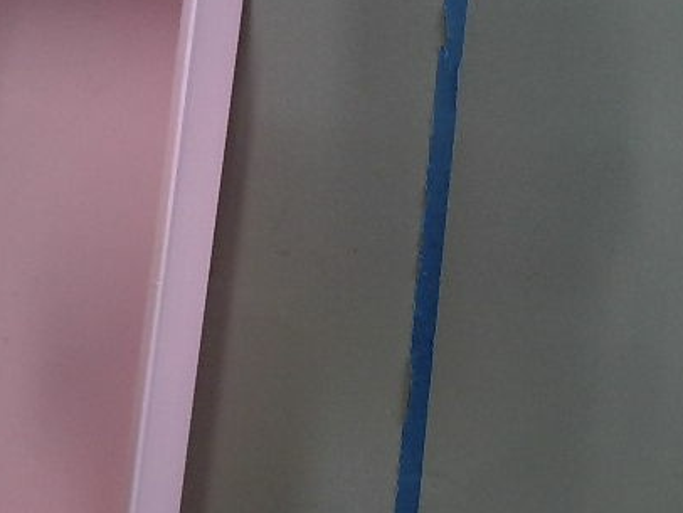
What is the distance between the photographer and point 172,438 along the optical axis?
292mm

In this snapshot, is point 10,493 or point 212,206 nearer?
point 212,206

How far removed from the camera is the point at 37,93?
1.108ft

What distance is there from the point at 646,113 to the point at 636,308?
3.26 inches

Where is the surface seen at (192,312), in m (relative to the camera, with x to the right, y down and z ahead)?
(-0.058, 0.022, 0.304)

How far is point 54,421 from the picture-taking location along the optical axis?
0.34 meters

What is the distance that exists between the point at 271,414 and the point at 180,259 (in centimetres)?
10.1

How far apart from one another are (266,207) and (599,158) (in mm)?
143

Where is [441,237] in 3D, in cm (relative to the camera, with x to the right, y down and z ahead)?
(4.3, -0.8, 33.1)

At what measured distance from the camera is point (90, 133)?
1.104 feet

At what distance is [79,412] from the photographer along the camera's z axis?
0.34m

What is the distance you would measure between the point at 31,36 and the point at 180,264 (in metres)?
0.14

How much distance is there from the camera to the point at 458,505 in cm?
33.2

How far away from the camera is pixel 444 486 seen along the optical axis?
0.33 metres

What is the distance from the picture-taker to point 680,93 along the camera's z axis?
1.064ft

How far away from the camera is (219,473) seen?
33.7 centimetres

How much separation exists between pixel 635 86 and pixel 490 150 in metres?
0.07

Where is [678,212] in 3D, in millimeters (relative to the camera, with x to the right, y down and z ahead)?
(142, -18, 325)

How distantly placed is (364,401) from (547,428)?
0.08m
